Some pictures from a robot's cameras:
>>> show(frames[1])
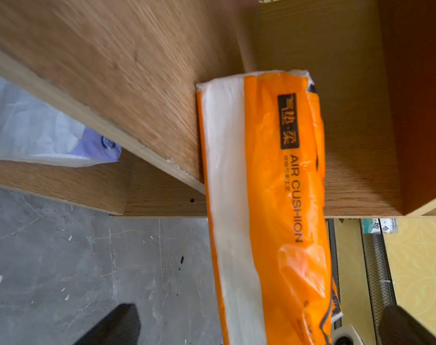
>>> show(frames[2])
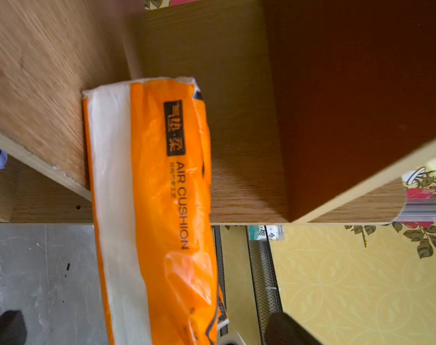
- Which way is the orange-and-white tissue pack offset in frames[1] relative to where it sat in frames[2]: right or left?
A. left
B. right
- B.
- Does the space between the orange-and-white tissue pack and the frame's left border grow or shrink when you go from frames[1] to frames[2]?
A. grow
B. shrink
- B.
